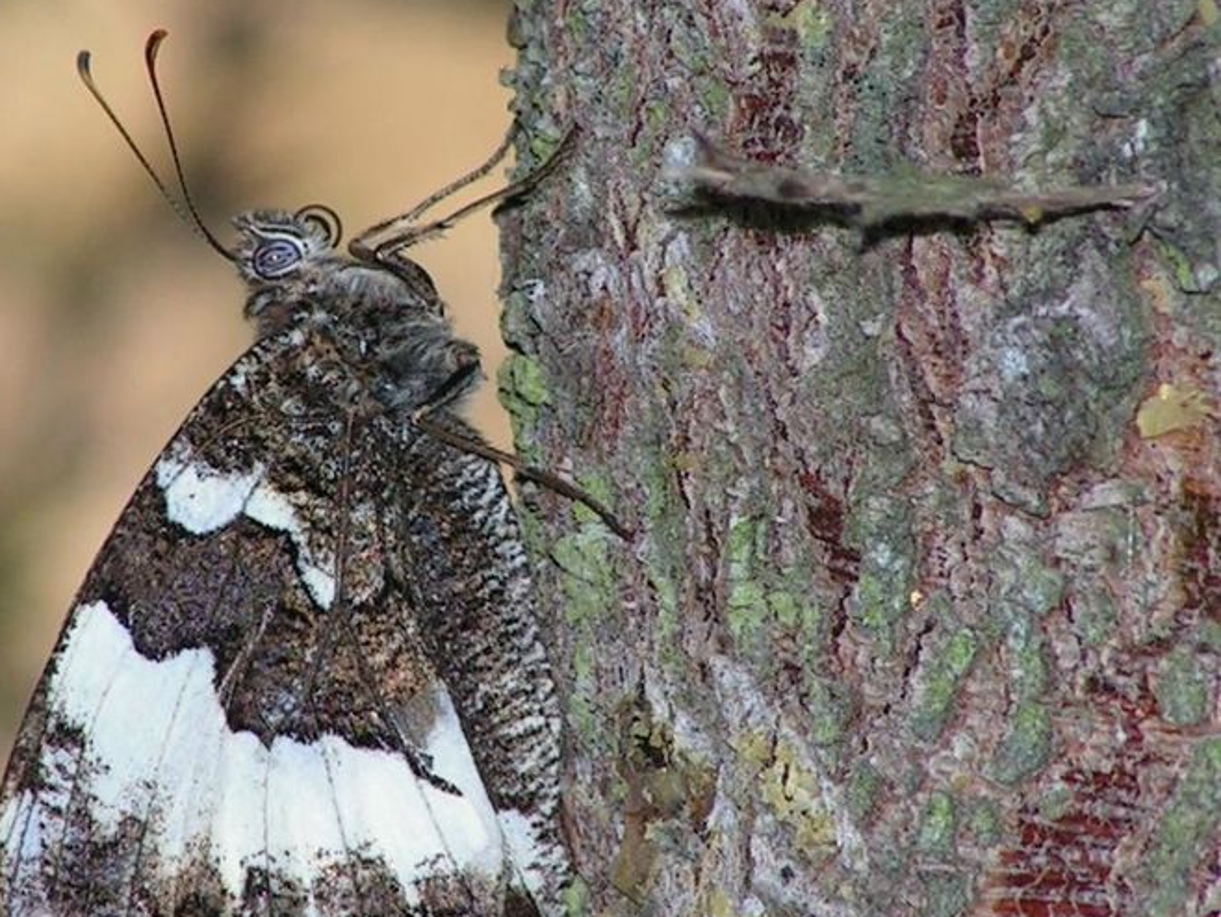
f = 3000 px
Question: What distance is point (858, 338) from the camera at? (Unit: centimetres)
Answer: I'd say 12.2 centimetres.

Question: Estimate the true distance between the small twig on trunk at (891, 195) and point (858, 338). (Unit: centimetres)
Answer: Approximately 0.6 centimetres.

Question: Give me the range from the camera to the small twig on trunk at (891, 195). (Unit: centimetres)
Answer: Looks like 11.8 centimetres.

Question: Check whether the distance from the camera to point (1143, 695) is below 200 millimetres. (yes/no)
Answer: yes

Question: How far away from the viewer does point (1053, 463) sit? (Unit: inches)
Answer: I'd estimate 4.7 inches.

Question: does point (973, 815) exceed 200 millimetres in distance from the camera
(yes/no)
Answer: no

